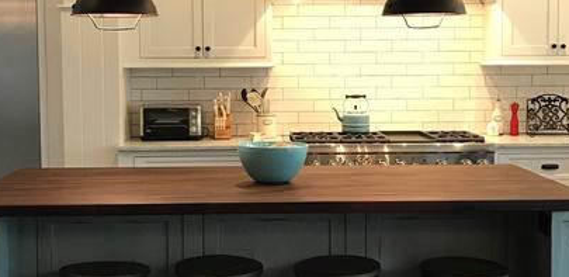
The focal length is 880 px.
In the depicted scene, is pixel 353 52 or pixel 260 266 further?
pixel 353 52

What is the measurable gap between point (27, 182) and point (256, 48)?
7.30 feet

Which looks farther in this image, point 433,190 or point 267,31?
point 267,31

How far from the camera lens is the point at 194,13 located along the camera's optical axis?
5318 millimetres

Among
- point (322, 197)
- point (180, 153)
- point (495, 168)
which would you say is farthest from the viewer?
point (180, 153)

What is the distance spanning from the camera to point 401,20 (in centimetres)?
564

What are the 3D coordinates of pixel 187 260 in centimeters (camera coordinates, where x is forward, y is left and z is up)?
(312, 34, -43)

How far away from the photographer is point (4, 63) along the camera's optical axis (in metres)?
5.32

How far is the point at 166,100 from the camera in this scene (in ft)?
18.6

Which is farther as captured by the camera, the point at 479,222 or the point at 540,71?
the point at 540,71

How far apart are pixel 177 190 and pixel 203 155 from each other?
6.54ft

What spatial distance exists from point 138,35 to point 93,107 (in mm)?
510

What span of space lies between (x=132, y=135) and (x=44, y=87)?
644 millimetres

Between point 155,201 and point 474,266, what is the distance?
1141mm

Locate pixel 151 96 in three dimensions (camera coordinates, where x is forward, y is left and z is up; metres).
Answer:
(5.68, 0.86, 0.27)

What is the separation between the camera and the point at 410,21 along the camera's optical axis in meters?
5.68

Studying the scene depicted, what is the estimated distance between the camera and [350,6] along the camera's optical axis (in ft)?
18.5

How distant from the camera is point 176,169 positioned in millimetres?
3795

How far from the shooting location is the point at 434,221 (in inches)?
132

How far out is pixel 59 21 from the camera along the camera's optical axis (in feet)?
17.3

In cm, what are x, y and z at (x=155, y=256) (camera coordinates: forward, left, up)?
(331, 49, -44)

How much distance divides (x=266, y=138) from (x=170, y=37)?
865mm

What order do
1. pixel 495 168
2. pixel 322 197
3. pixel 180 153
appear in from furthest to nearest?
pixel 180 153 > pixel 495 168 > pixel 322 197
